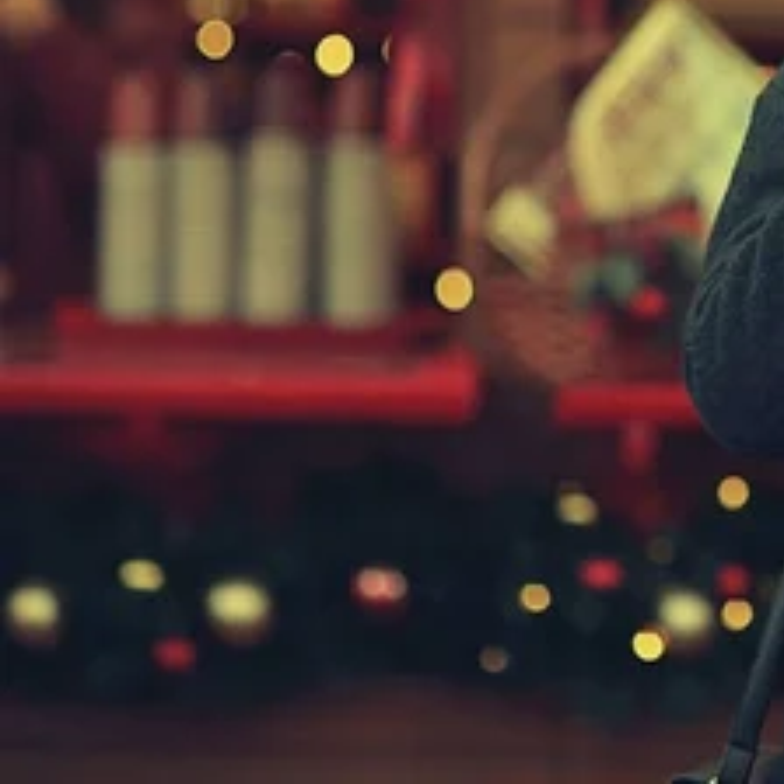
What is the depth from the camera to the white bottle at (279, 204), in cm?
896.9
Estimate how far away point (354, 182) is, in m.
9.00
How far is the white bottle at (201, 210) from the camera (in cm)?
900.3
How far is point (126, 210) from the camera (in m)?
9.02
